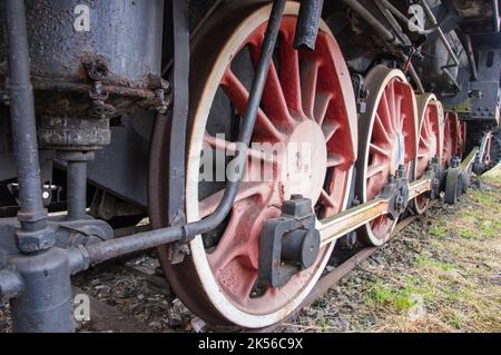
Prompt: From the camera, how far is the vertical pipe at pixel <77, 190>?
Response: about 261.6 centimetres

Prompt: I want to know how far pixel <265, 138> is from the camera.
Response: about 357.8 centimetres

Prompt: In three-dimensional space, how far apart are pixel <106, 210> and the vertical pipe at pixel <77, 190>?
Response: about 96.9 centimetres

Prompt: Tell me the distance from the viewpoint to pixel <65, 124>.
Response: about 253.0 centimetres

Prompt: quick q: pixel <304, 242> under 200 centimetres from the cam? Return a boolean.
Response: false

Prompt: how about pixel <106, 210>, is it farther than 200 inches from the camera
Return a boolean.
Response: false

